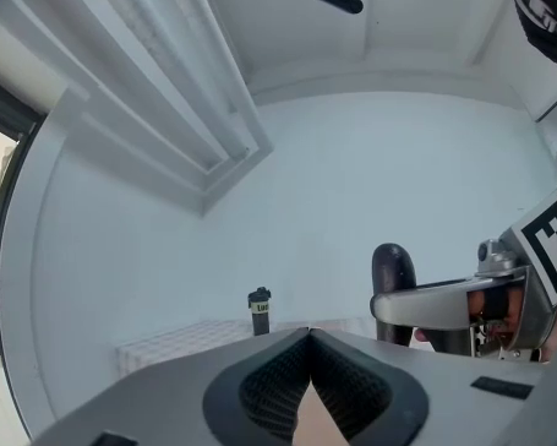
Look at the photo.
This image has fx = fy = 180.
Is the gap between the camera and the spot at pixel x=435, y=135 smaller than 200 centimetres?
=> Yes.
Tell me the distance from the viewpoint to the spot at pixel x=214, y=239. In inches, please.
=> 47.7 inches.
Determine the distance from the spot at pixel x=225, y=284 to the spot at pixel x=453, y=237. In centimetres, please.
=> 143.1 centimetres.
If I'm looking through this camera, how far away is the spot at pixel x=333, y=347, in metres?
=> 0.072 metres.
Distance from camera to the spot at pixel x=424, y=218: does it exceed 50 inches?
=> No.
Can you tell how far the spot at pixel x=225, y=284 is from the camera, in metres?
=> 1.115 metres.
